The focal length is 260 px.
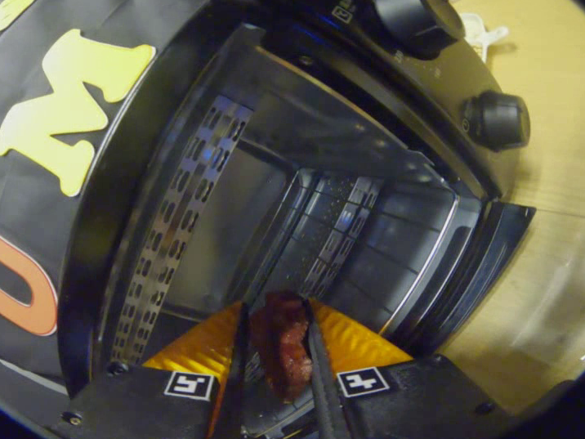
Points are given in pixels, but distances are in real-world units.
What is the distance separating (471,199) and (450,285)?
0.05m

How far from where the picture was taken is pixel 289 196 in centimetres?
28.8

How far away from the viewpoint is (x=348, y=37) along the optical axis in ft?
0.20

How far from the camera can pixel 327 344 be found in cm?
9.4

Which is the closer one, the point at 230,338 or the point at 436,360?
the point at 436,360

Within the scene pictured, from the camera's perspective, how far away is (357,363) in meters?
0.08

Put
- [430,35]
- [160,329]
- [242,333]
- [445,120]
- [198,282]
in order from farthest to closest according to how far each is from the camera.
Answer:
1. [198,282]
2. [160,329]
3. [242,333]
4. [445,120]
5. [430,35]

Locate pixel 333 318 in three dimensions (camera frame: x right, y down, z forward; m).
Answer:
(0.020, 0.055, 0.118)

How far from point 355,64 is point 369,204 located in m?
0.14

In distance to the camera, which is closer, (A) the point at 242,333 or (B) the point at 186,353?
(B) the point at 186,353

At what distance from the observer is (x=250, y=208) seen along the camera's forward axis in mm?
298

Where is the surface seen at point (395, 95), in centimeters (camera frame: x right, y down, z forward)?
(3.7, -4.8, 7.6)

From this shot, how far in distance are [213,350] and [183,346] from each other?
1.3cm

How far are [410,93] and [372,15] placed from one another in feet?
0.11

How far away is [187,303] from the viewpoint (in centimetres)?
29.6

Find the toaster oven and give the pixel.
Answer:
(315,171)

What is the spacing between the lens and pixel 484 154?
0.10 m

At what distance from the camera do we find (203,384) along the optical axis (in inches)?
2.37
